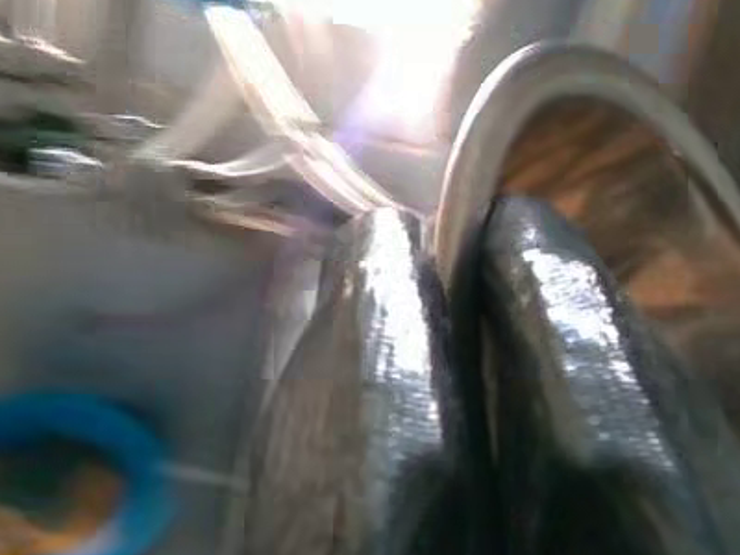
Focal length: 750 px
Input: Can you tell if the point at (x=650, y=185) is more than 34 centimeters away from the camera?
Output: No
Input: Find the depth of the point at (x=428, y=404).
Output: Approximately 6.1 centimeters
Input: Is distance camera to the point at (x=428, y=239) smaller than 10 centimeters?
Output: Yes
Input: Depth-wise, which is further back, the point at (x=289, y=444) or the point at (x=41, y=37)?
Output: The point at (x=41, y=37)
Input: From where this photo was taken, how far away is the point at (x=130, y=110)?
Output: Approximately 46.0 centimeters
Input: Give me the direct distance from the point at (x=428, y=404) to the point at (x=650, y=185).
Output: Approximately 10.9 centimeters
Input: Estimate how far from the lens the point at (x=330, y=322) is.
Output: Approximately 6.9 centimeters
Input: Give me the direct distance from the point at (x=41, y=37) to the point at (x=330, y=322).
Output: Approximately 44.5 centimeters
